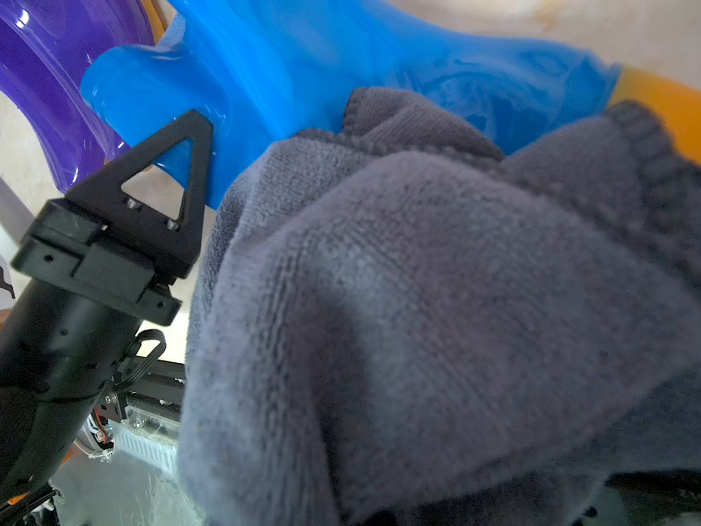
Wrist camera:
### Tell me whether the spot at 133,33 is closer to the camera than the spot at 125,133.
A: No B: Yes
A: No

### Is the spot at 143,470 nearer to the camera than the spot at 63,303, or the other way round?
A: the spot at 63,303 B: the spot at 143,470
A: the spot at 63,303

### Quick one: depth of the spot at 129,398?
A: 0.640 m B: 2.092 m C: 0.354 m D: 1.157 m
C: 0.354 m

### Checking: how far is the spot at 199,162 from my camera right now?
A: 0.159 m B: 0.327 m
A: 0.159 m

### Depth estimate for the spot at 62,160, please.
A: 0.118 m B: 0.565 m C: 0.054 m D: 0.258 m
D: 0.258 m

